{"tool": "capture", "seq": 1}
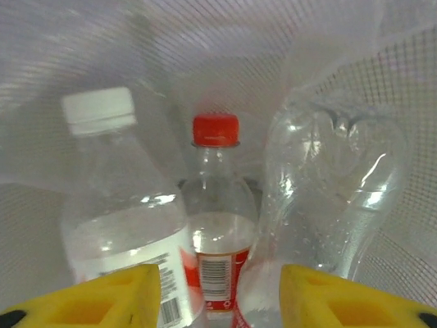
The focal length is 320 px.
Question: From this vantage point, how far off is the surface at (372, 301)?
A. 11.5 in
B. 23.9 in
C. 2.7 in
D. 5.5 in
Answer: C.

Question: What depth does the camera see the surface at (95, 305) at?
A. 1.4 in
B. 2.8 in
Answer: B.

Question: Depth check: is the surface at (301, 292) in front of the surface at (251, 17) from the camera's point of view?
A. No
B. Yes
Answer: B.

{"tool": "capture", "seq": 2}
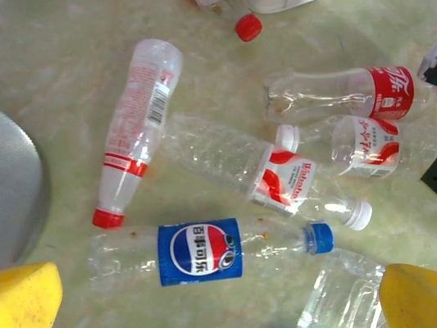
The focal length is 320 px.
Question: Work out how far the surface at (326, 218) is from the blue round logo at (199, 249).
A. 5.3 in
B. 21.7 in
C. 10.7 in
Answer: A.

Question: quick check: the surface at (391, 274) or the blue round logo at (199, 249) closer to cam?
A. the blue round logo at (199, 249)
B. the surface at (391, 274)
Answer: B.

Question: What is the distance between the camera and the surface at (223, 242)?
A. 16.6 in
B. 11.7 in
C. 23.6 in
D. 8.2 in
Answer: B.

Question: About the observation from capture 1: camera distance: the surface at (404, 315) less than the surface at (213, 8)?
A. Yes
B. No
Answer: A.

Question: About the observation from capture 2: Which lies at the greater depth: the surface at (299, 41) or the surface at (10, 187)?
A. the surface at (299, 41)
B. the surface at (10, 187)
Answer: A.

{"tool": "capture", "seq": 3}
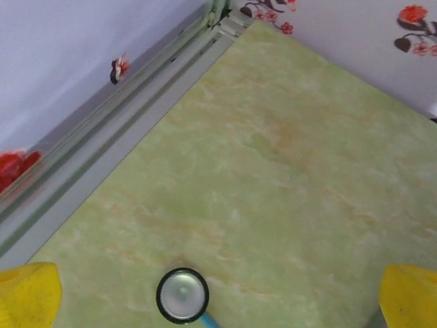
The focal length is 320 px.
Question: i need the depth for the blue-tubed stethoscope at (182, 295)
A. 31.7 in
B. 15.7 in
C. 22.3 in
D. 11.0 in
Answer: D.

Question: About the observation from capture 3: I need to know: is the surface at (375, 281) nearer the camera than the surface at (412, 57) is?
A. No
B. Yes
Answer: B.

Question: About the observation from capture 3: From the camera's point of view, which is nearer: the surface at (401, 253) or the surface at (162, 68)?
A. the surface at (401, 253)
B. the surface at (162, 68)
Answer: A.

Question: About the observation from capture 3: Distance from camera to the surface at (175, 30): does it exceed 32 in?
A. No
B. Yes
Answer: A.

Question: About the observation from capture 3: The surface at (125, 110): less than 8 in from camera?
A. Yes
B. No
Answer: B.

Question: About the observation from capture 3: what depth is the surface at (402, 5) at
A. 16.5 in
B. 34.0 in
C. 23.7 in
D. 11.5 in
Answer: A.

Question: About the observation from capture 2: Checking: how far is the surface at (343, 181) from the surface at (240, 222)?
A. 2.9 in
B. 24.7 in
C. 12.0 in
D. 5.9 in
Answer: D.

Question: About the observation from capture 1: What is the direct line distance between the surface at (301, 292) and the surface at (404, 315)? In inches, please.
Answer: 0.8 in

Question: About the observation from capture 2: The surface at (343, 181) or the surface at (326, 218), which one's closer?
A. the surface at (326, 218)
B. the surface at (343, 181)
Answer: A.

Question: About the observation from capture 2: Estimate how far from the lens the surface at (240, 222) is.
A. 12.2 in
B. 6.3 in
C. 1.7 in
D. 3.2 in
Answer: A.

